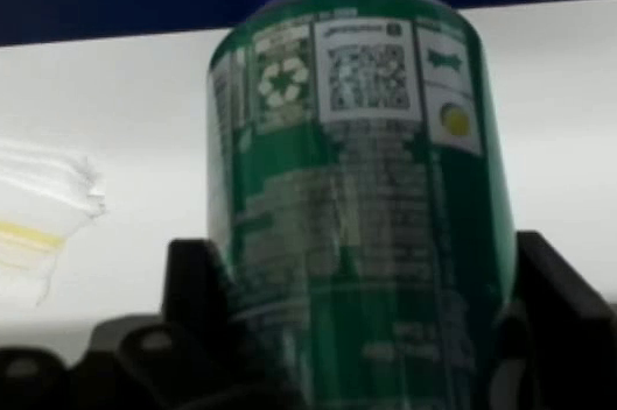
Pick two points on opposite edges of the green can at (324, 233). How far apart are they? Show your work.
Real span ~ 5.1 cm
Endpoints: (215, 246), (510, 212)
Span in pixels = sqrt((510 - 215)**2 + (246 - 212)**2) = 297 px
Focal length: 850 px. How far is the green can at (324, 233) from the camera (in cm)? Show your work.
Depth = focal length * real span / span in pixels = 850 * 5.1 / 297 = 14.6 cm
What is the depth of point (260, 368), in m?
0.136
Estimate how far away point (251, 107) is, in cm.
15.4
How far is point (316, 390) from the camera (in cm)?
12.9
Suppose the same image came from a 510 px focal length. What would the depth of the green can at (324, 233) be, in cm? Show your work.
Depth = focal length * real span / span in pixels = 510 * 5.1 / 297 = 8.8 cm
